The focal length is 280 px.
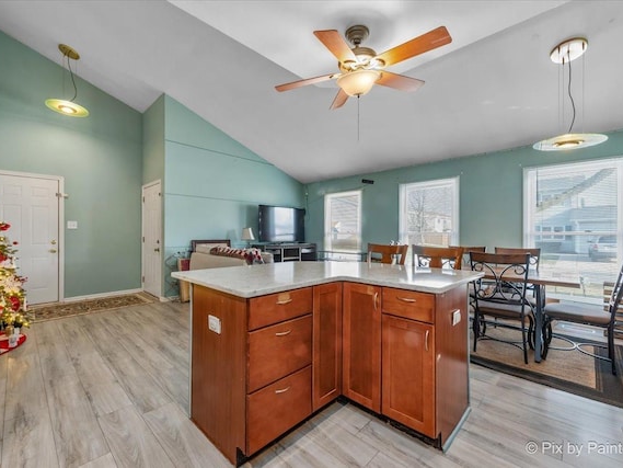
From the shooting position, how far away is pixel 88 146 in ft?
16.1

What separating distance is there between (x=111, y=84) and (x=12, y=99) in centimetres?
138

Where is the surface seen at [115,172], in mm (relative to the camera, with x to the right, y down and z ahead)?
(-3736, -1169, 5237)

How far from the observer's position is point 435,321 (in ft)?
5.07

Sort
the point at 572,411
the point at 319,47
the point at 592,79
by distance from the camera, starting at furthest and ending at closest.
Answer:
the point at 592,79 → the point at 319,47 → the point at 572,411

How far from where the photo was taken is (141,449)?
1.56 meters

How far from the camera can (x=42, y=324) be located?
351cm

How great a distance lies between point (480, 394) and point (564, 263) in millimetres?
3076

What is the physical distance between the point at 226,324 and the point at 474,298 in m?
2.54

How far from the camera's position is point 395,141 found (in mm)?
4864

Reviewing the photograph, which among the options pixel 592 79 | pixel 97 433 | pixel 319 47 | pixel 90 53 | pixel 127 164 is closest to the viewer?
pixel 97 433

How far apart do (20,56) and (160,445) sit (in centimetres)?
615

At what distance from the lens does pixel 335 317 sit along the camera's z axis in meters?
1.89

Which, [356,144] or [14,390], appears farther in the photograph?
[356,144]

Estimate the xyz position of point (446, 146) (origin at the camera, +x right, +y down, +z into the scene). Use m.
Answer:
(2.20, -1.44, 4.70)

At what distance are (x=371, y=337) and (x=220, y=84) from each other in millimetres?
4363

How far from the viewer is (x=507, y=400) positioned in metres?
2.10

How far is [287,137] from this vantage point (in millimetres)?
5412

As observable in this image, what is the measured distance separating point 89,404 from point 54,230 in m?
3.98

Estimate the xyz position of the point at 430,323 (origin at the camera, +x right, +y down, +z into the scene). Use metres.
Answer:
(0.65, 0.49, 1.56)

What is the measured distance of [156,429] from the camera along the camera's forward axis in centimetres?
172

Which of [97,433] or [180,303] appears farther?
[180,303]
